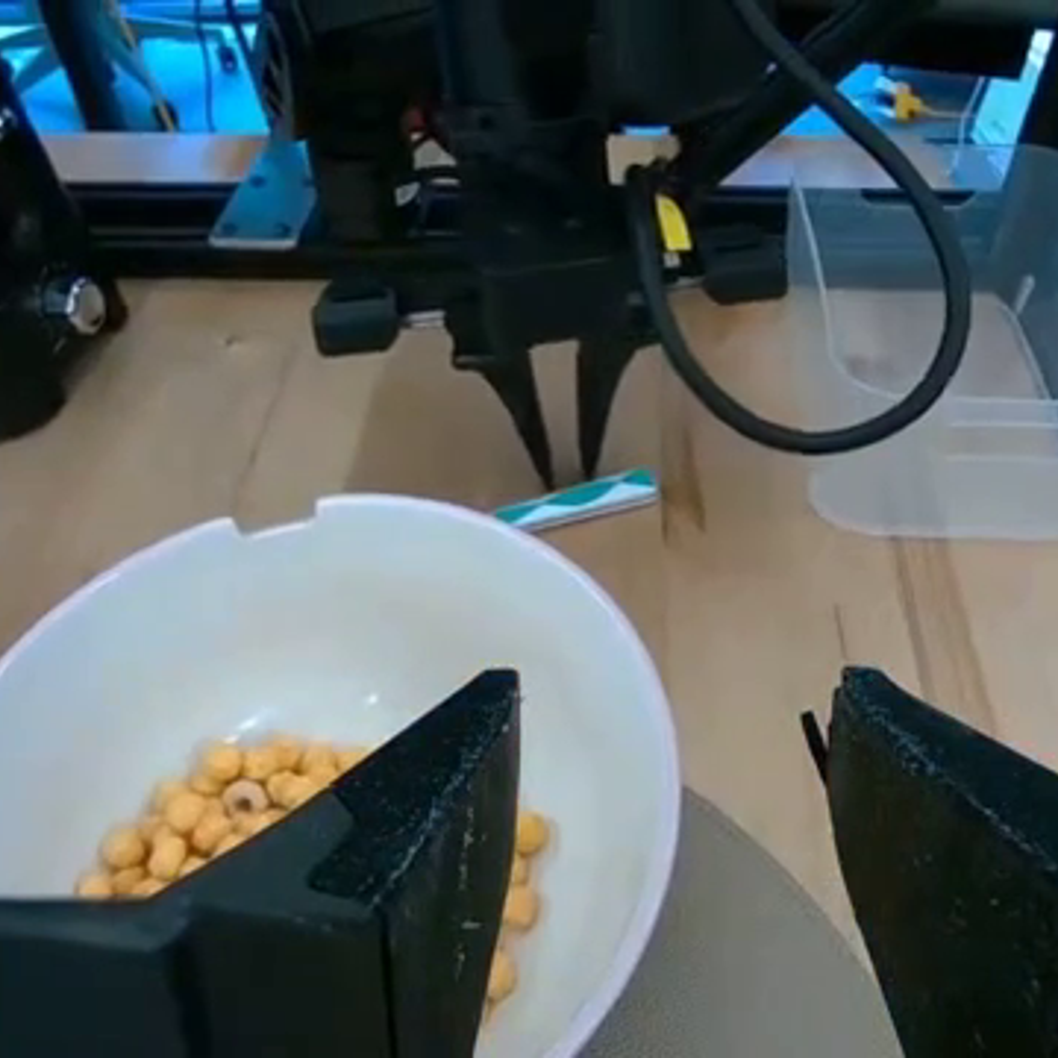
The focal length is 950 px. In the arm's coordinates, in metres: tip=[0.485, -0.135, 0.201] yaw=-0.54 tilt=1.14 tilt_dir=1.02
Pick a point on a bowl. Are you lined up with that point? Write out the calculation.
Bowl: pixel (304, 630)
Spot straight below the gripper: below the picture
Gap right in the picture ≈ -0.096 m
Gap up in the picture ≈ 0.129 m
Picture right, in the arm's axes = (cos(yaw), sin(yaw)) = (cos(-0.54), sin(-0.54)) = (0.858, -0.514)
Picture up, in the arm's axes = (-sin(yaw), cos(yaw)) = (0.514, 0.858)
Move = gap right × picture right + gap up × picture up = -0.096 × (0.858, -0.514) + 0.129 × (0.514, 0.858) = (-0.016, 0.160) m
Goal = tip + move = (0.485, -0.135) + (-0.016, 0.160) = (0.469, 0.025) m
Distance to move = √((-0.016)² + 0.160²) = 0.161 m
Lined up (within 0.02 m)? 0.161 ≥ 0.02, so no
